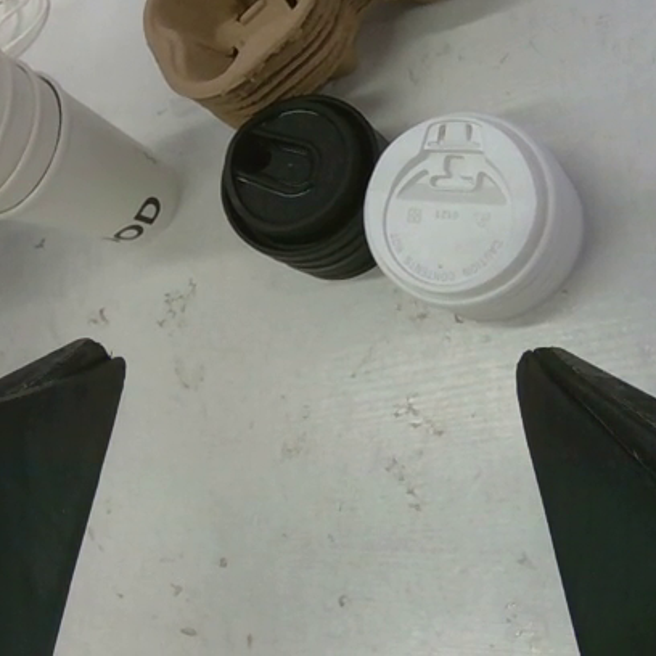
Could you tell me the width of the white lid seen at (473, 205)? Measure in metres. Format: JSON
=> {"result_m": 0.098}
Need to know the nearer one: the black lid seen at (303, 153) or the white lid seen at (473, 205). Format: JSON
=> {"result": "white lid"}
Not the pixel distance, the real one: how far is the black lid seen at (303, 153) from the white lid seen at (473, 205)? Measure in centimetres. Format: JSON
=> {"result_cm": 9.5}
